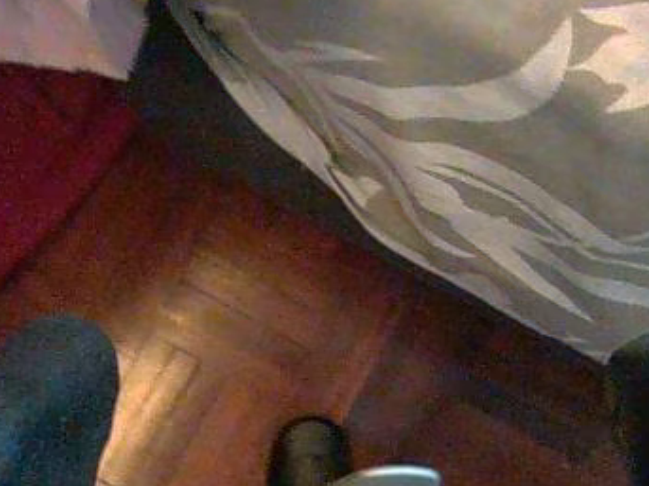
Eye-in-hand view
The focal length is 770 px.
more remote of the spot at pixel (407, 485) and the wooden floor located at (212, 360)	the wooden floor located at (212, 360)
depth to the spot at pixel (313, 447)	23 inches
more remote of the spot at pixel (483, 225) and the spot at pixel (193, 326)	the spot at pixel (193, 326)
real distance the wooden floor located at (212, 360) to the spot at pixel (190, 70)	12 inches
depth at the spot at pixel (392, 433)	25 inches
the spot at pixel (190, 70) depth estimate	15 inches
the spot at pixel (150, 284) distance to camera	25 inches
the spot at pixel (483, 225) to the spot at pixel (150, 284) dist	15 inches
